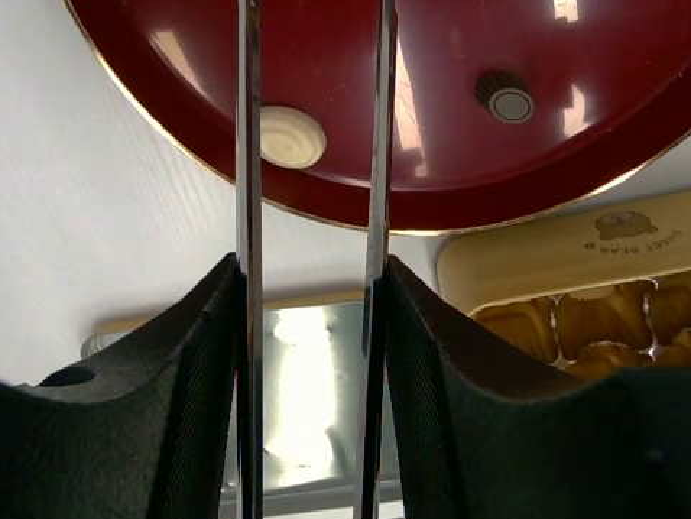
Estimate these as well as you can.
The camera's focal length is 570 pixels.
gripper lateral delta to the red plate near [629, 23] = 13.5 cm to the right
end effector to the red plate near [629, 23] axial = 12.8 cm
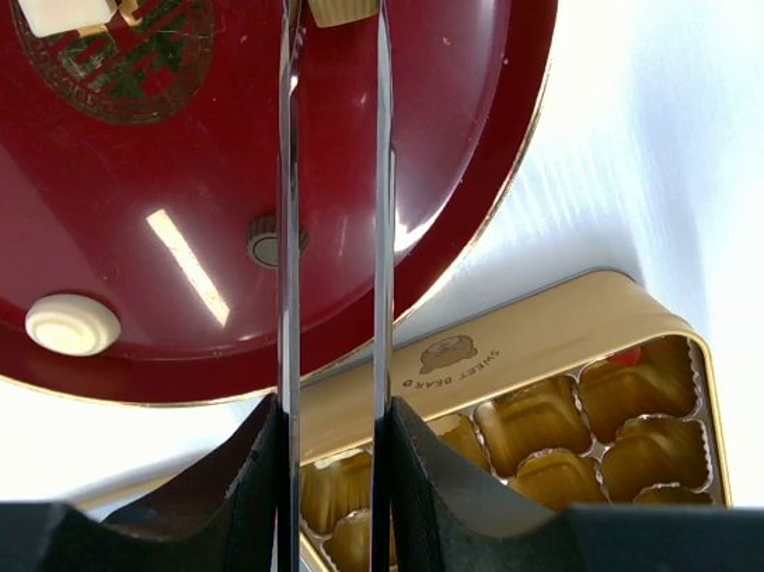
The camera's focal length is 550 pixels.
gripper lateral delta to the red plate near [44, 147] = 11.3 cm to the left
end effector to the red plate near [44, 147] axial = 11.2 cm
